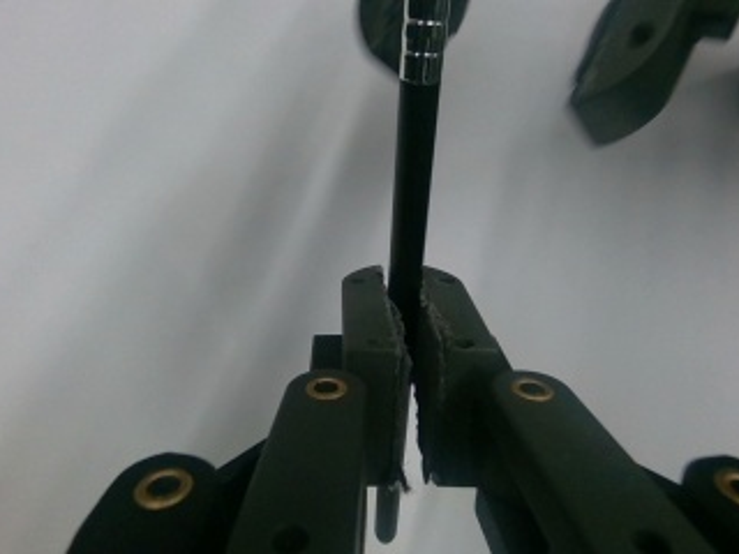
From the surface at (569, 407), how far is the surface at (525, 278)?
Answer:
Approx. 151 mm.
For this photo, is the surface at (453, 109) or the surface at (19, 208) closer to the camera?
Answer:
The surface at (19, 208).
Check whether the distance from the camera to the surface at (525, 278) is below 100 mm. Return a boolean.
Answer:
False
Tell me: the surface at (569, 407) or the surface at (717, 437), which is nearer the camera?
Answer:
The surface at (569, 407).
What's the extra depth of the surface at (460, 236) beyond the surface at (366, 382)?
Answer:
Approx. 141 mm.
